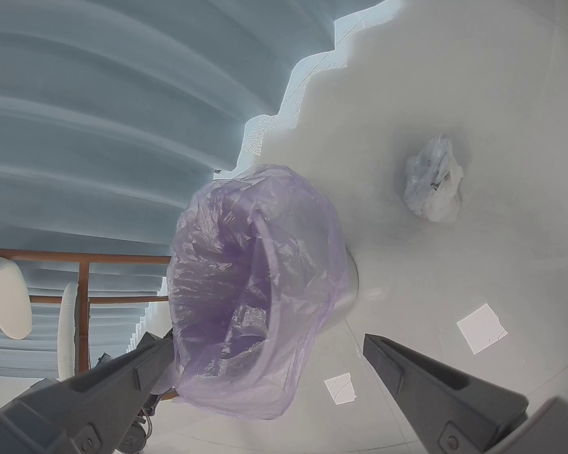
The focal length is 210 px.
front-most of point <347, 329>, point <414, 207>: Point <414, 207>
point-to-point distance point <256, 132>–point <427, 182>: 0.493 m
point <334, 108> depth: 0.417 m
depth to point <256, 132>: 0.588 m
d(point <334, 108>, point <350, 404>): 0.594 m
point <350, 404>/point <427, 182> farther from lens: Point <350, 404>
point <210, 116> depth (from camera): 0.479 m
